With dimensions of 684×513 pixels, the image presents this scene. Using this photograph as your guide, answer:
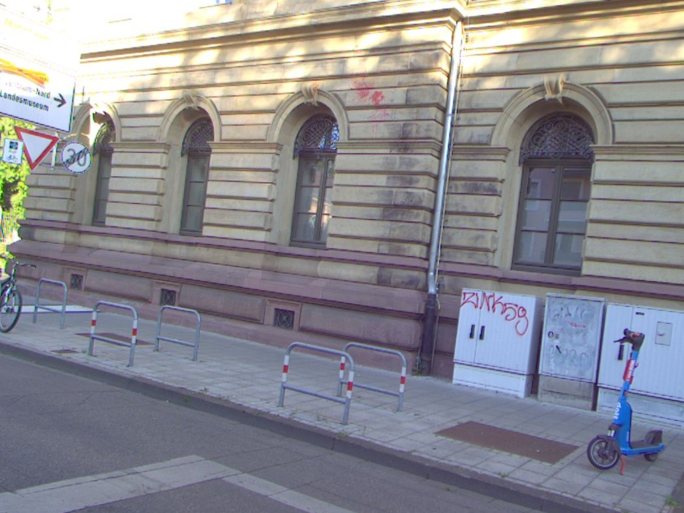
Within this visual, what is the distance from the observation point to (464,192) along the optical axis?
1047cm

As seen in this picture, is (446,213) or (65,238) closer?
(446,213)

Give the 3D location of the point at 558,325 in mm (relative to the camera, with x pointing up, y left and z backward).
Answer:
(-903, -2958, -8679)

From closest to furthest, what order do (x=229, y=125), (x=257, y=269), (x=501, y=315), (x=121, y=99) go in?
(x=501, y=315) < (x=257, y=269) < (x=229, y=125) < (x=121, y=99)

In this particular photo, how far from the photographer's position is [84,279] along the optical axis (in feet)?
50.3

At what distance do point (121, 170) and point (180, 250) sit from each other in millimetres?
2366

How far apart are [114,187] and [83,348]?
614 centimetres

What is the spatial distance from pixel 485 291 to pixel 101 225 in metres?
10.1

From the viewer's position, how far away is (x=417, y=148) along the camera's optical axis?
10614 mm

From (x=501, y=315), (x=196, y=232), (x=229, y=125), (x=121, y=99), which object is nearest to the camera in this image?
(x=501, y=315)

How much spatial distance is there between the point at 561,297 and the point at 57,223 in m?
12.5

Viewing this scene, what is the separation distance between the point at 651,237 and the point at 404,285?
3.77 meters

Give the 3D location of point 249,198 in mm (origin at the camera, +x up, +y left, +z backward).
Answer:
(1052, 1717, -12672)

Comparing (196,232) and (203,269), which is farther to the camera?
(196,232)

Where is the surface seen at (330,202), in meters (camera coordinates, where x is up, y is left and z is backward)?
(0.89, 0.17, -11.47)

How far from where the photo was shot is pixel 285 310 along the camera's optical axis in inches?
466

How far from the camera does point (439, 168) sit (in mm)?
10585

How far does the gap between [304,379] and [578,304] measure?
383 centimetres

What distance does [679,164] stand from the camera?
8567mm

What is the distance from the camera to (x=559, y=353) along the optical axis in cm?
864

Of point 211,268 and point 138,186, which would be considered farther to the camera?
point 138,186

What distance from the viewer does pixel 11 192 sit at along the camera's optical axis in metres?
48.9

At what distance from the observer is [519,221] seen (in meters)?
10.4
